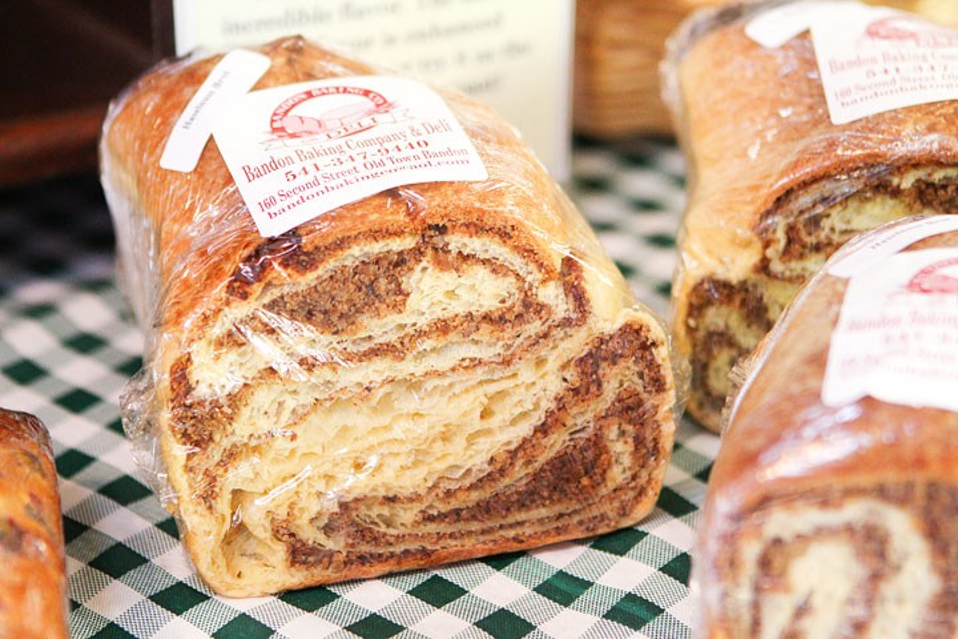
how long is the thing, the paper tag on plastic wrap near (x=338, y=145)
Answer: 6.5 cm
